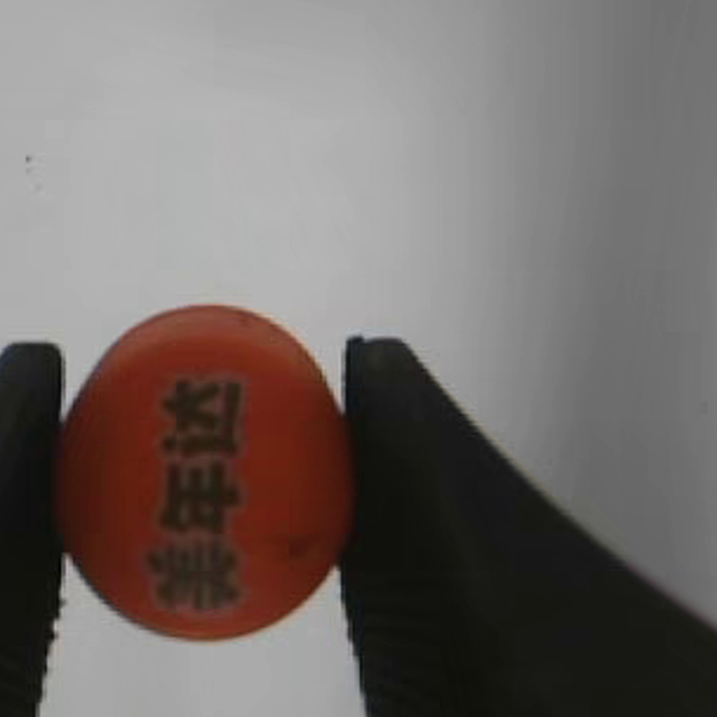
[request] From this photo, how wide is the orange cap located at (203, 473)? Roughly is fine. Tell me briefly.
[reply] Side to side, the width of the orange cap located at (203, 473) is about 1 inch.
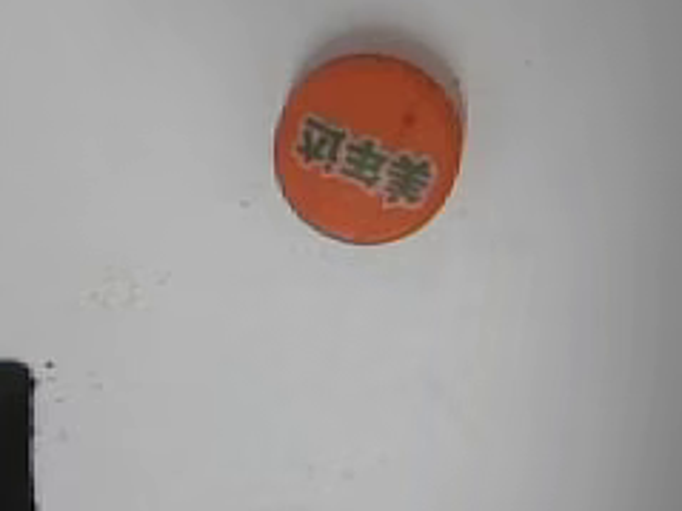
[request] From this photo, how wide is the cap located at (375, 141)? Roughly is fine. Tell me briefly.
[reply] Side to side, the width of the cap located at (375, 141) is about 1 inch.
